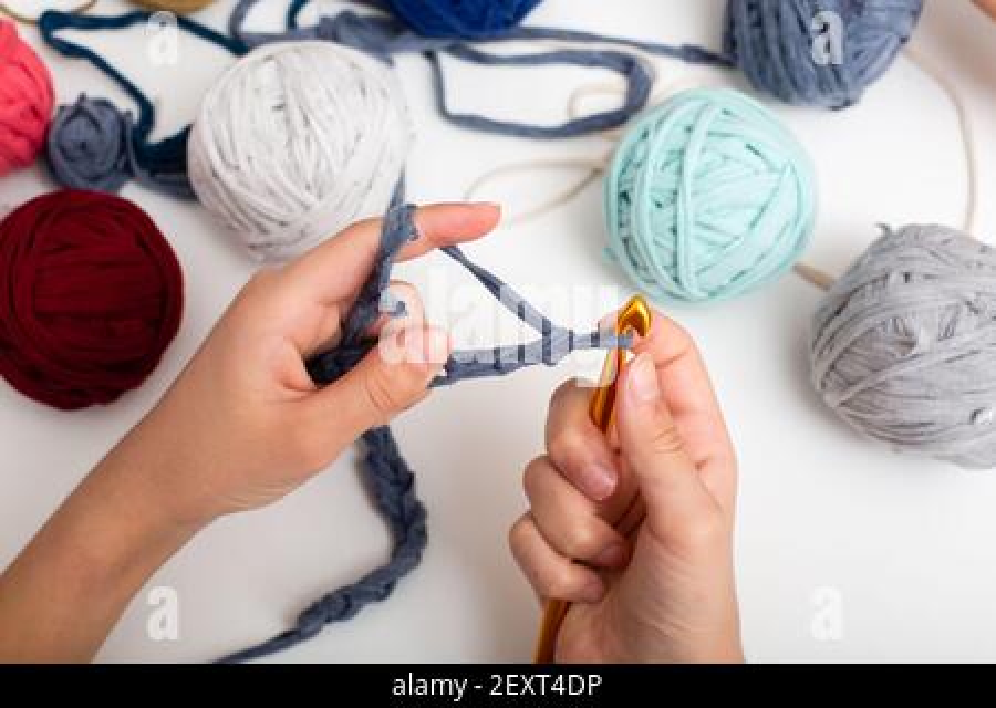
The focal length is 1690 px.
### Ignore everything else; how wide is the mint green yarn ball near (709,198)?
8.8 centimetres

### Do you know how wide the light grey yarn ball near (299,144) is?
9.4 centimetres

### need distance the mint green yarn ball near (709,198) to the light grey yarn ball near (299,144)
16.9 centimetres

